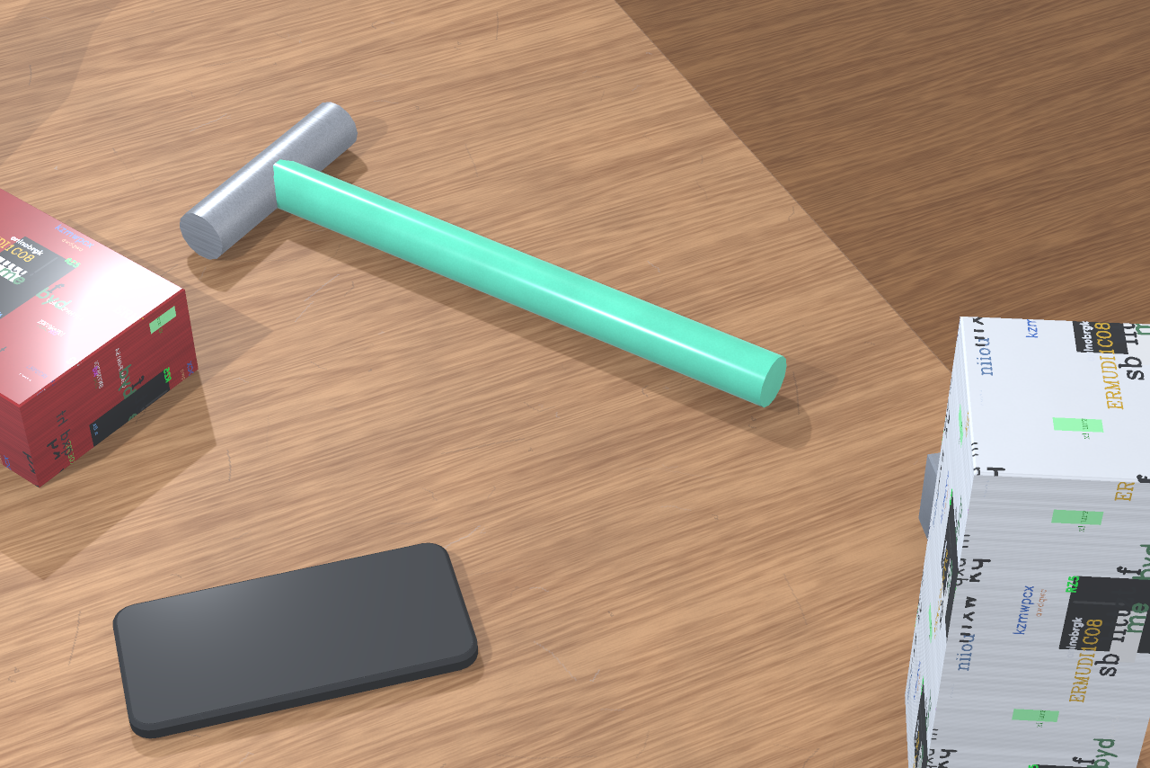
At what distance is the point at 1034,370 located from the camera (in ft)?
2.323

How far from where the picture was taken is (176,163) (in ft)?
3.705

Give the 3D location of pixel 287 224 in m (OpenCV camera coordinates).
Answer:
(-0.144, -0.080, 1.091)

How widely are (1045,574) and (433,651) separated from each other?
0.273 m

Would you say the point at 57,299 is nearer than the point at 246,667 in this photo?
No

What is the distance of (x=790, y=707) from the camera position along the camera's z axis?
0.860 metres

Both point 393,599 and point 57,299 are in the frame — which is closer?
point 393,599

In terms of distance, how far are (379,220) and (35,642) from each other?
279 mm

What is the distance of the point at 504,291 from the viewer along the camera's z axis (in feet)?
3.374

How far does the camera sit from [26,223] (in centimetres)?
101.2

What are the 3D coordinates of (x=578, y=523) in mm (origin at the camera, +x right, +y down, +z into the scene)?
(1, 60, 935)

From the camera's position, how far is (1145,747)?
0.843 metres

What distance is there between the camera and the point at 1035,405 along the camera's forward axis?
0.696m

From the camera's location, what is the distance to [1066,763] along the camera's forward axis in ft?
2.509

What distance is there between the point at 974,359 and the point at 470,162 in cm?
46.7

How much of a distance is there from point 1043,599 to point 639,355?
33.2 cm

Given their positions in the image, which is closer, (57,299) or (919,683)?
(919,683)

